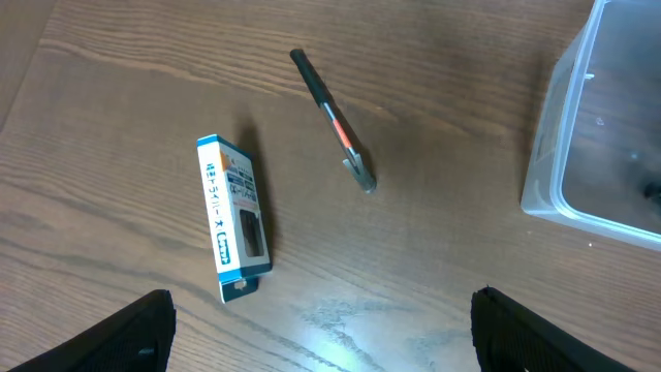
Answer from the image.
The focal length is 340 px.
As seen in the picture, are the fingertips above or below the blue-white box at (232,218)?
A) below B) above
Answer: A
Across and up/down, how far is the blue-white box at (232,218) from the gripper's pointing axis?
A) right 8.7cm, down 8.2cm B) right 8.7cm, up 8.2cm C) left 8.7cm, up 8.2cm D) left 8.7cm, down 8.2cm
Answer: D
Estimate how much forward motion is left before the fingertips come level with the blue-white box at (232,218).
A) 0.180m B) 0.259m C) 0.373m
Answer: A
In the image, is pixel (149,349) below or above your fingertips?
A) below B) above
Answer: A
